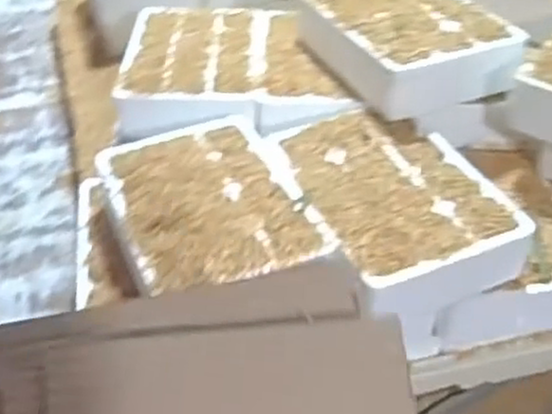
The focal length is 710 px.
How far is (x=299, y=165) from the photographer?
0.786m

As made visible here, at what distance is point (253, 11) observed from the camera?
1.051m

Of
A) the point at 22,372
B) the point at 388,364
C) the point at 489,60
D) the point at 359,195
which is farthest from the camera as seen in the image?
the point at 489,60

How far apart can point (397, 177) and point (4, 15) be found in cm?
108.8

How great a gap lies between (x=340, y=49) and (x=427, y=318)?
0.332 m

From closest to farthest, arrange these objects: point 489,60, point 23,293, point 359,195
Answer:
1. point 359,195
2. point 489,60
3. point 23,293

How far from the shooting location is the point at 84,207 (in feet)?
2.739

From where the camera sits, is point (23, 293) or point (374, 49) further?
point (23, 293)

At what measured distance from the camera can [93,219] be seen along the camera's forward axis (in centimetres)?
82.2

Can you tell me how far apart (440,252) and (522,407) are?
1.040m

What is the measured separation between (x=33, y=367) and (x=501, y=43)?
2.259 feet

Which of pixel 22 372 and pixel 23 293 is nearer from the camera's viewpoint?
pixel 22 372

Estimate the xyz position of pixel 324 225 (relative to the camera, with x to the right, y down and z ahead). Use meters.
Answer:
(0.046, 0.014, 0.719)

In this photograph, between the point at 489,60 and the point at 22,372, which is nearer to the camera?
the point at 22,372

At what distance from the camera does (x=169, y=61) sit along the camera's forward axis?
941mm

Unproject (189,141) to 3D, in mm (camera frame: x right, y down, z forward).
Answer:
(-101, -77, 807)

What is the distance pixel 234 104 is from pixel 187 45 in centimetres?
13.7

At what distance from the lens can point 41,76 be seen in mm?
1298

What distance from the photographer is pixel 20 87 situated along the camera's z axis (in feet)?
4.160

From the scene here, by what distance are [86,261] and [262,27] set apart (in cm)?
44.2

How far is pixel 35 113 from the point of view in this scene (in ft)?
4.018

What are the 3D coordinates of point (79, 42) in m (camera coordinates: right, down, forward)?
(-0.365, -0.307, 1.257)

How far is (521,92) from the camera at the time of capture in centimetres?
80.2
